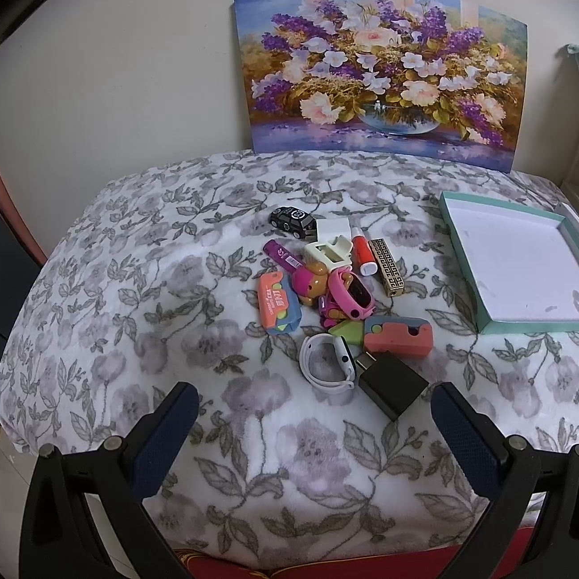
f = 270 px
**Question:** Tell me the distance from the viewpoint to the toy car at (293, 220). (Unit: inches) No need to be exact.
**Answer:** 14

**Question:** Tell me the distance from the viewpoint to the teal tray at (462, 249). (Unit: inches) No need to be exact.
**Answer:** 12

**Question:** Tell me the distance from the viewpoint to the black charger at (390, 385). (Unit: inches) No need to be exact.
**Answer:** 9

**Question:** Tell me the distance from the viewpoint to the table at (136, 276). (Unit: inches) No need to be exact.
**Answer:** 14

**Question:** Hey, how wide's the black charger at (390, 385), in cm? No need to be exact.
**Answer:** 4

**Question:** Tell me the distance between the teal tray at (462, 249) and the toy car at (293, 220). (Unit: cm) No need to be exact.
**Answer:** 22

